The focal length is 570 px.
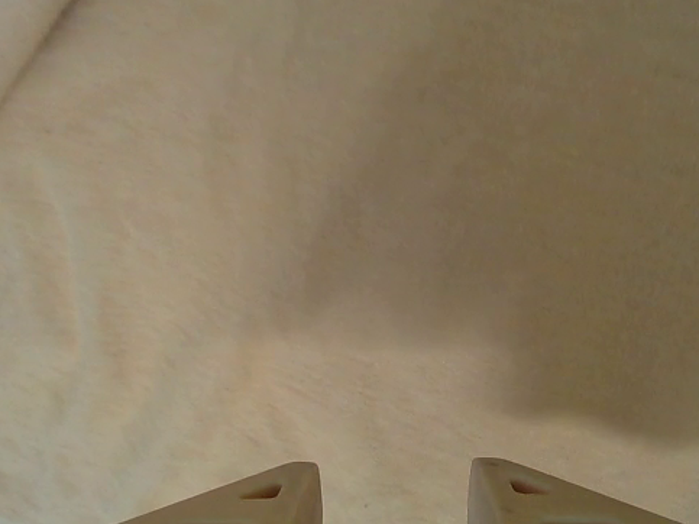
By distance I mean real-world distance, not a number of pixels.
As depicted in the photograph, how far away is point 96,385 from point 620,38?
0.492 ft

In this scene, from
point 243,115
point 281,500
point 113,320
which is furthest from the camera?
point 113,320

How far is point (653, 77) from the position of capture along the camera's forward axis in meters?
0.075

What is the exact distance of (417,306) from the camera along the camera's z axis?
0.347 feet

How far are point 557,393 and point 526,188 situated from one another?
39 millimetres

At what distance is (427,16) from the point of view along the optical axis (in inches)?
3.34

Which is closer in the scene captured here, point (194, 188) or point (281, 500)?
point (281, 500)

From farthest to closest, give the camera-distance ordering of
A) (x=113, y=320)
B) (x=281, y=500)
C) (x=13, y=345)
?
1. (x=13, y=345)
2. (x=113, y=320)
3. (x=281, y=500)

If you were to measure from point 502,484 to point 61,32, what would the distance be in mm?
115

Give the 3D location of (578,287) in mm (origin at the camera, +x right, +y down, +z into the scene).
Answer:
(38, 4, 91)

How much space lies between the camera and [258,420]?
138 mm

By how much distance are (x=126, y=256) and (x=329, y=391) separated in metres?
0.056

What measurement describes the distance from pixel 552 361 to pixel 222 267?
69 millimetres

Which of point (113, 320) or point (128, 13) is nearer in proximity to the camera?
point (128, 13)

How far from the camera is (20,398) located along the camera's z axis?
0.590 feet

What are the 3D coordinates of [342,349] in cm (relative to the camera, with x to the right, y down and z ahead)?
(-0.1, 1.8, 11.7)

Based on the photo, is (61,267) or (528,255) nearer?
(528,255)

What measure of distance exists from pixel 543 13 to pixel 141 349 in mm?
118

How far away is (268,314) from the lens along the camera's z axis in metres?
0.122

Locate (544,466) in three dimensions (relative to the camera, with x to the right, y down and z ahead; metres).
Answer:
(0.038, 0.040, 0.108)

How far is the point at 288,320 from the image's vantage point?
0.395 feet

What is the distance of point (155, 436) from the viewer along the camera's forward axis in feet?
0.519

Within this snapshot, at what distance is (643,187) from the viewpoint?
0.265ft
